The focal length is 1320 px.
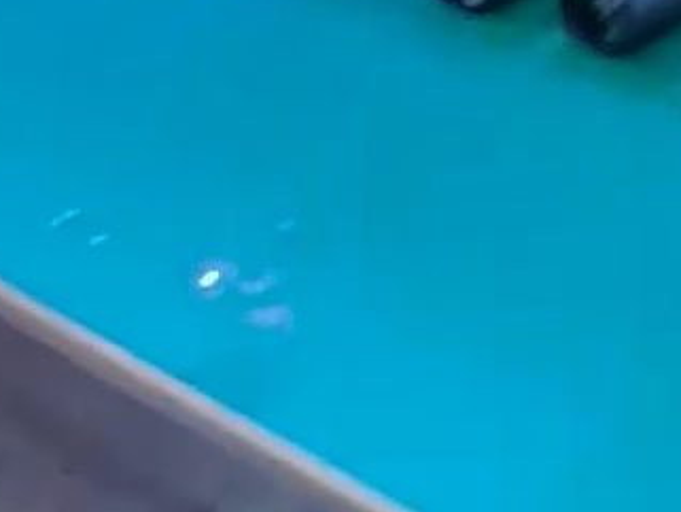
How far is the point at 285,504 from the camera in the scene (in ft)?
4.603

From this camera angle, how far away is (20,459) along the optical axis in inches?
57.63

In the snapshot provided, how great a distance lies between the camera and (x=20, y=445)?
1.471m

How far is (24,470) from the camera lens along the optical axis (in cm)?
146.1

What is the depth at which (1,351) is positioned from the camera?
4.927 ft

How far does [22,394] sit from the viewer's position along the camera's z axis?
4.890 ft

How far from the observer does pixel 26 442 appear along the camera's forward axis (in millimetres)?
1473
